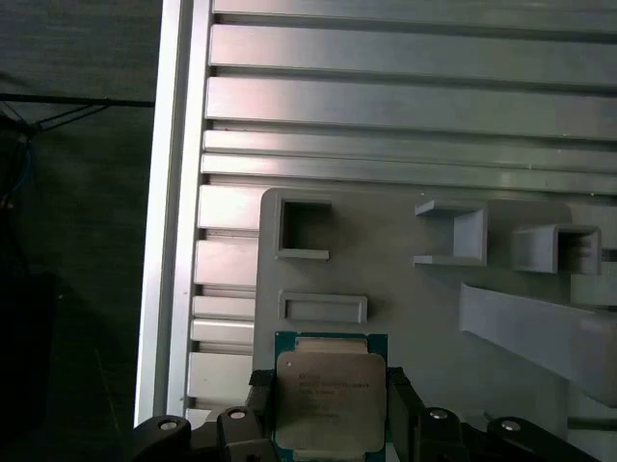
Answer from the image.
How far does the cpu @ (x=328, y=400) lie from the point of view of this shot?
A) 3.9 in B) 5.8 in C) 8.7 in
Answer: B
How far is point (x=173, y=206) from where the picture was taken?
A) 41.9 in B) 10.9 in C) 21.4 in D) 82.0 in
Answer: B
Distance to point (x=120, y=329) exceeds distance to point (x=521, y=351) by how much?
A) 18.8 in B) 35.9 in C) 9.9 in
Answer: B
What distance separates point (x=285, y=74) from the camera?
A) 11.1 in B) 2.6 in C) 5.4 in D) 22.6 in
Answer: A
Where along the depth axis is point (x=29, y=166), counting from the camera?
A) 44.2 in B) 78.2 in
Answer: A
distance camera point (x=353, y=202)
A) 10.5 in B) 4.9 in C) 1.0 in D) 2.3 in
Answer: A
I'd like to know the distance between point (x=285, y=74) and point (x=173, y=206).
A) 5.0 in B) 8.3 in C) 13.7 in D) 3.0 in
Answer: A
